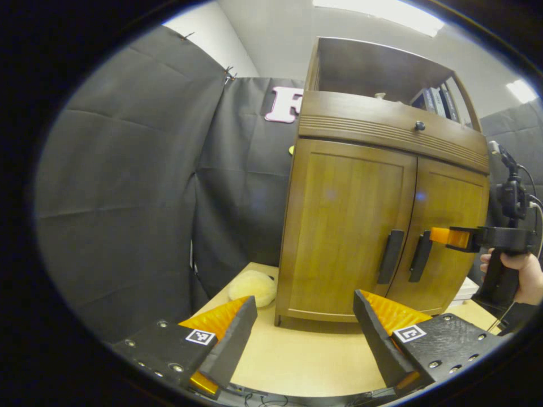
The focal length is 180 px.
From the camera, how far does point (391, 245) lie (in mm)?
353

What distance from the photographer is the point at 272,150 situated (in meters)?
1.012

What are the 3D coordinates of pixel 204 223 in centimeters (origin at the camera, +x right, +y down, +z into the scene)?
(-41.1, 13.1, 104.3)

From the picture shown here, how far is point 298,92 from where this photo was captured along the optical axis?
1010mm

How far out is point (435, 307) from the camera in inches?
12.06

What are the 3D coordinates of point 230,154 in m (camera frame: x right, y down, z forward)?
(-0.252, -0.328, 1.031)

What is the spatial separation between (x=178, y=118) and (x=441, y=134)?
112.7 centimetres

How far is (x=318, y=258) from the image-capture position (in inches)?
16.95

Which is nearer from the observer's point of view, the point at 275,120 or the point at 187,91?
the point at 187,91

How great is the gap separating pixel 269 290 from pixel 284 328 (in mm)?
168

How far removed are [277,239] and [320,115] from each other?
0.791 meters

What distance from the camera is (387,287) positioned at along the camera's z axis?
1.225ft

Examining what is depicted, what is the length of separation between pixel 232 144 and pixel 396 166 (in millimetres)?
917

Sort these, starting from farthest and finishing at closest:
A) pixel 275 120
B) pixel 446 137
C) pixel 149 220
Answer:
pixel 275 120 > pixel 149 220 > pixel 446 137

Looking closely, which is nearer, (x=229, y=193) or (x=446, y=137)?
(x=446, y=137)

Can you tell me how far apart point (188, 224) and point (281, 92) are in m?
1.116

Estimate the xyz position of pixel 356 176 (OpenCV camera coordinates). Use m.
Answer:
(0.201, -0.075, 0.395)

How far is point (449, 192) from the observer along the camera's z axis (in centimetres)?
30.7

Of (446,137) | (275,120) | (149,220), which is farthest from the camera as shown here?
(275,120)

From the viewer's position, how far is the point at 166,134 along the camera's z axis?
729 millimetres

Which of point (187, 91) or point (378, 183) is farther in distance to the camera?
point (187, 91)

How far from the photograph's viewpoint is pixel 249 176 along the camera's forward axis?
1.024 meters

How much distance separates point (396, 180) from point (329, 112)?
26.6cm
